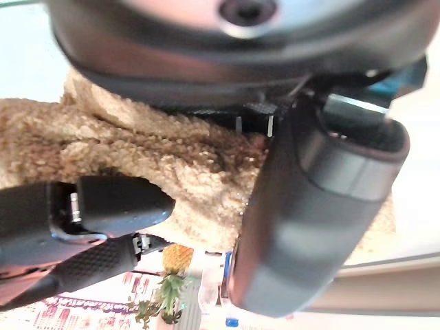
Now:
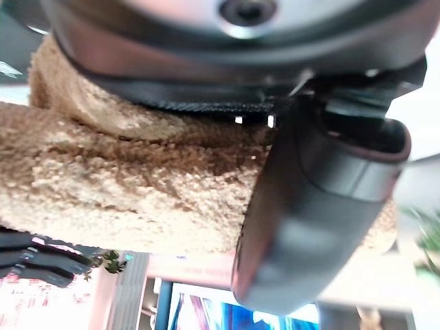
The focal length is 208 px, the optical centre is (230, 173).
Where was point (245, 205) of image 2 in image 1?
moved
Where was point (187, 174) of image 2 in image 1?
moved
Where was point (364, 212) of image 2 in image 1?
on the gripper
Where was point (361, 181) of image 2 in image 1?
on the gripper
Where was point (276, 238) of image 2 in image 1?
on the gripper
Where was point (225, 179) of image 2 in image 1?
moved
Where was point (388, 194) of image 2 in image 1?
on the gripper
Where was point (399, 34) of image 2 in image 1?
on the gripper
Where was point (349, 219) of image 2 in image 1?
on the gripper
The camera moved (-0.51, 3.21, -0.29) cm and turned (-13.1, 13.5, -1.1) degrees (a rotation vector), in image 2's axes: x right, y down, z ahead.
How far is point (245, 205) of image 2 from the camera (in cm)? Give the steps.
Match in image 1: it moved, so can't triangulate
Depth ~ 7.6 cm
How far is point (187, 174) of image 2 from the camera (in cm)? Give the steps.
Match in image 1: it moved, so can't triangulate
Depth ~ 7.1 cm
